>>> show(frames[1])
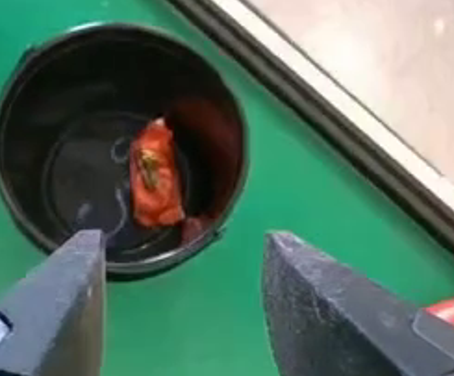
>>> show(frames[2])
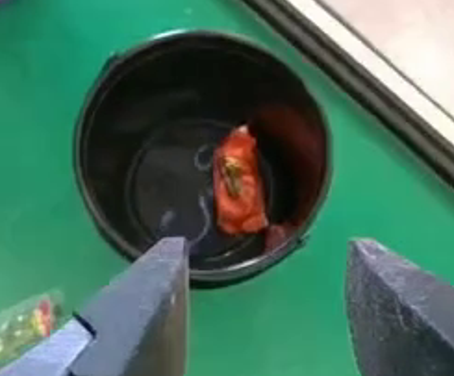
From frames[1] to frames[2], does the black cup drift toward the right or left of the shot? right
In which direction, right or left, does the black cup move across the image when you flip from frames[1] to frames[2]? right
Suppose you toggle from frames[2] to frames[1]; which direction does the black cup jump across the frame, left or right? left
